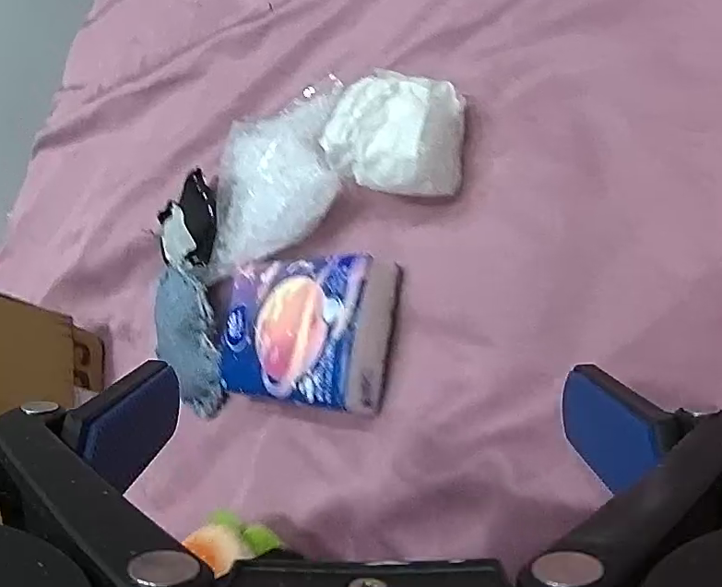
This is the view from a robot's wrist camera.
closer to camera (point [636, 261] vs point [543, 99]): point [636, 261]
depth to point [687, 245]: 17 cm
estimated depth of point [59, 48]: 146 cm
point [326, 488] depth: 23 cm
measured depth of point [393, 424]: 22 cm
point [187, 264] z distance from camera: 29 cm
